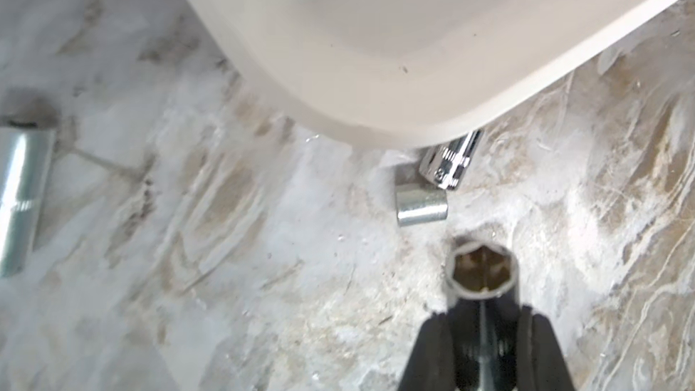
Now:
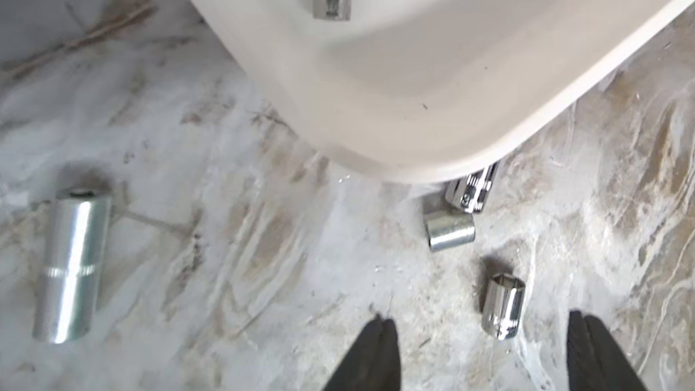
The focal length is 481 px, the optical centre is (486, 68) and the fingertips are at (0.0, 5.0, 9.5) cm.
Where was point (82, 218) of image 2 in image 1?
[19, 150]
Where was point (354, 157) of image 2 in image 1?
[308, 112]
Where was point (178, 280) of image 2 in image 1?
[125, 226]
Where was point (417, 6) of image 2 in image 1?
out of view
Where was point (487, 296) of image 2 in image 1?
[456, 279]
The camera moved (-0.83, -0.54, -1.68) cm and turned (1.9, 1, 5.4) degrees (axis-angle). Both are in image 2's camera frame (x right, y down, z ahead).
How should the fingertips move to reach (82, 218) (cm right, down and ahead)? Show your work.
Same point in image 1: (19, 150)
Lens distortion: small
Without the rotation = (19, 150) rotated by (-1.9, -1, -5.4) degrees = (10, 213)
Disparity in x = 10 - 82 = -72 px
Pixels from centre = 10 - 486 = -476 px
Depth = (focal length · move right - pixels from centre · move ahead) / disparity = (481 · (-0.83) - (-476) · (-1.68)) / (-72) = (-399.23 - 799.68) / (-72) = -1198.91 / (-72) = 16.7 cm
Right of the camera ≈ -14.1 cm
Down from the camera ≈ 4.8 cm
Offset = (right, down, depth) - fingertips = (-14.1, 4.8, 16.7) - (0.0, 5.0, 9.5) = (-14.1, -0.2, 7.2) cm
Would closing now pinch that exact spot? no
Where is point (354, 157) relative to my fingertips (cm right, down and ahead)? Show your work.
Same point in image 1: (308, 112)
Lens distortion: small
Without the rotation = (308, 112) rotated by (-1.9, -1, -5.4) degrees = (303, 146)
Disparity in x = 303 - 354 = -51 px
Pixels from centre = 303 - 486 = -183 px
Depth = (focal length · move right - pixels from centre · move ahead) / disparity = (481 · (-0.83) - (-183) · (-1.68)) / (-51) = (-399.23 - 307.44) / (-51) = -706.67 / (-51) = 13.9 cm
Right of the camera ≈ -3.8 cm
Down from the camera ≈ 2.4 cm
Offset = (right, down, depth) - fingertips = (-3.8, 2.4, 13.9) - (0.0, 5.0, 9.5) = (-3.8, -2.6, 4.4) cm
Would closing now pinch that exact spot? no
